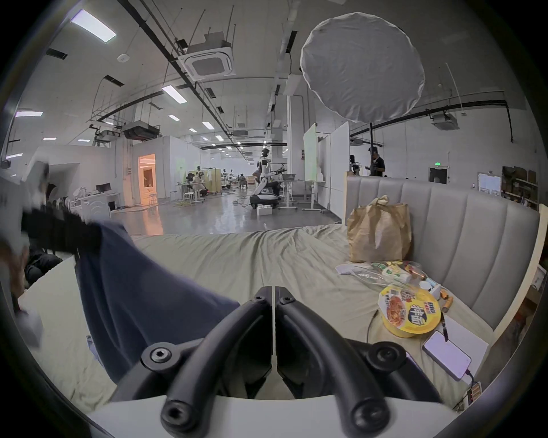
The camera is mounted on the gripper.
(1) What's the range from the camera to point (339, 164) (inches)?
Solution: 108.9
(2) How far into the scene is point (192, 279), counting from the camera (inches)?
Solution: 20.4
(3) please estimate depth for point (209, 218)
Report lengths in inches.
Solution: 139.2
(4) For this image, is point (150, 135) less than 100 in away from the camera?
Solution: no
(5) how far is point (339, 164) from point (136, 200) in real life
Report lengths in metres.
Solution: 8.008
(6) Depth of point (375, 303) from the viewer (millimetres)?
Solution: 373
